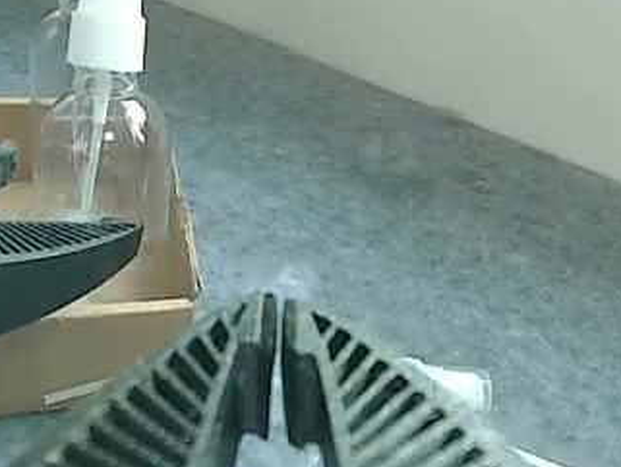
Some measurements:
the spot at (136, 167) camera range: 0.28 meters
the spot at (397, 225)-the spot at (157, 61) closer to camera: The spot at (397, 225)
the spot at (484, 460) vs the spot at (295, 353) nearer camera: The spot at (484, 460)
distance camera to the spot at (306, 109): 0.50 meters
